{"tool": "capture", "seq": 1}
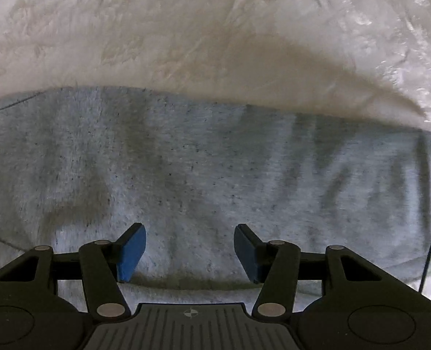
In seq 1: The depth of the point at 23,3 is 29.1 cm.
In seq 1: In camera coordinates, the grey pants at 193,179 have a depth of 23.3 cm.
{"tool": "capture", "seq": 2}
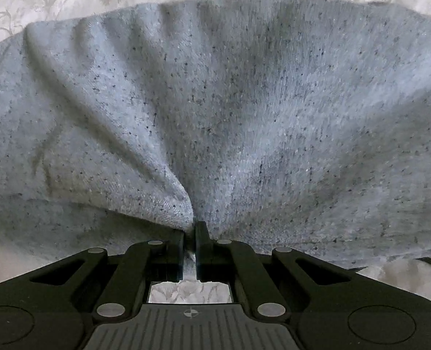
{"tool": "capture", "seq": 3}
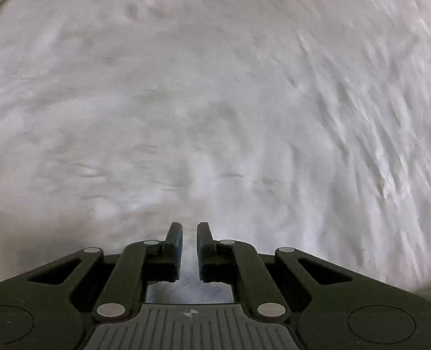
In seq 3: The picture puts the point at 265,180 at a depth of 22.9 cm.
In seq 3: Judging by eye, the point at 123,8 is 36.4 cm from the camera.
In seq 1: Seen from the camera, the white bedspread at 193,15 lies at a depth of 27.1 cm.
